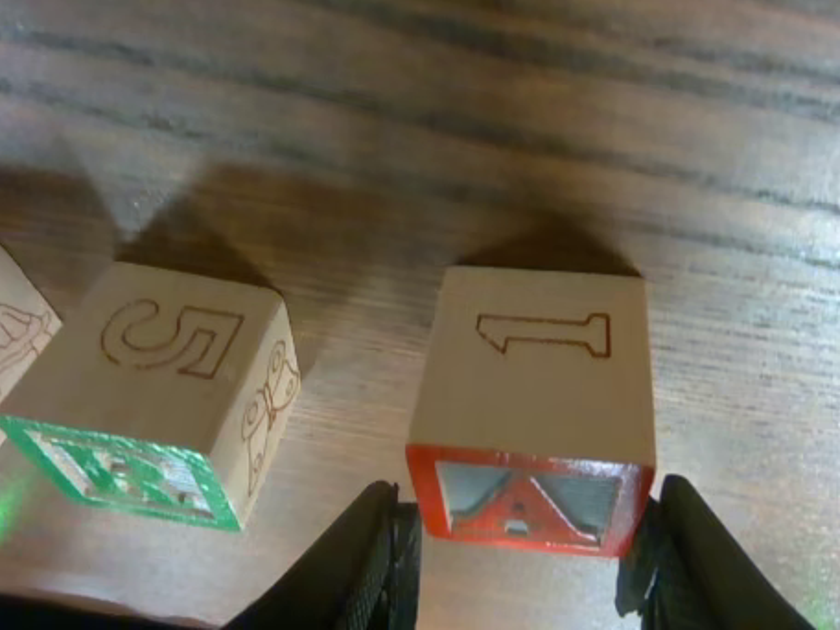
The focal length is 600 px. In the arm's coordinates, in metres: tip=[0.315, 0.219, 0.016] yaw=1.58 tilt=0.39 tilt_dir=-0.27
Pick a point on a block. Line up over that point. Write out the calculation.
Block: at (533, 457)
Where the gripper would land: (487, 516)
Offset right in the picture: about 0.006 m
Offset up in the picture: about 0.024 m
Picture right, in the arm's axes = (cos(yaw), sin(yaw)) = (cos(1.58), sin(1.58)) = (-0.009, 1.000)
Picture up, in the arm's axes = (-sin(yaw), cos(yaw)) = (-1.000, -0.009)
Move = offset right * picture right + offset up * picture up = 0.006 * (-0.009, 1.000) + 0.024 * (-1.000, -0.009) = (-0.024, 0.006) m
Goal = tip + move = (0.315, 0.219) + (-0.024, 0.006) = (0.291, 0.225) m
Length of the move = sqrt((-0.024)^2 + 0.006^2) = 0.025 m
Lined up before the move (within 0.02 m)? 0.025 >= 0.02, so no
